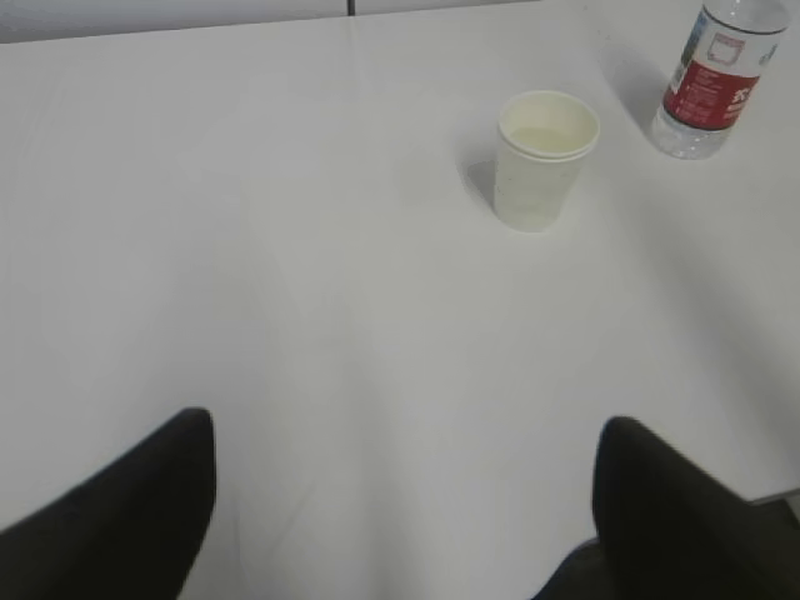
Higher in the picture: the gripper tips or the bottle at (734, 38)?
In the picture, the bottle at (734, 38) appears higher than the gripper tips.
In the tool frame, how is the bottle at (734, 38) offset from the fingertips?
It's 23.1cm right, 7.5cm up and 37.0cm forward.
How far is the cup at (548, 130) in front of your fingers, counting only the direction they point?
Looks like 36.6cm.
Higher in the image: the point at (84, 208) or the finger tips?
The point at (84, 208) is higher in the image.
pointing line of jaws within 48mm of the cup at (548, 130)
Nope.
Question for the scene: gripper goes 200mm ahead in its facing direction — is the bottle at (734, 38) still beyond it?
Yep.
